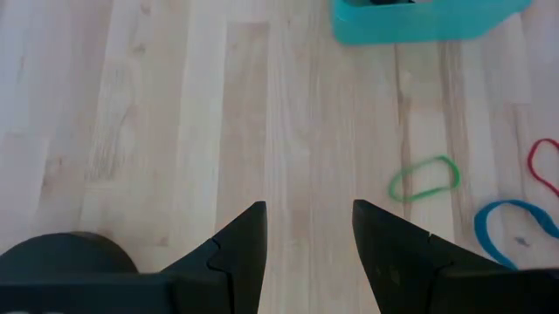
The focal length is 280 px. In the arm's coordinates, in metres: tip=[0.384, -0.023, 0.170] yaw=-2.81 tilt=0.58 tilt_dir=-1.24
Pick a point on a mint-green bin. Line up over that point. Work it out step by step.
Mint-green bin: at (439, 20)
Where the gripper would land: (293, 219)
Offset right in the image: about 0.141 m
Offset up in the image: about 0.186 m
Image right, in the arm's axes = (cos(yaw), sin(yaw)) = (cos(-2.81), sin(-2.81)) = (-0.946, -0.326)
Image up, in the arm's axes = (-sin(yaw), cos(yaw)) = (0.326, -0.946)
Move = offset right * image right + offset up * image up = 0.141 * (-0.946, -0.326) + 0.186 * (0.326, -0.946) = (-0.073, -0.222) m
Target = tip + move = (0.384, -0.023) + (-0.073, -0.222) = (0.311, -0.245) m
Distance to move = sqrt((-0.073)^2 + (-0.222)^2) = 0.234 m
Already lined up (within 0.02 m)? 0.234 >= 0.02, so no
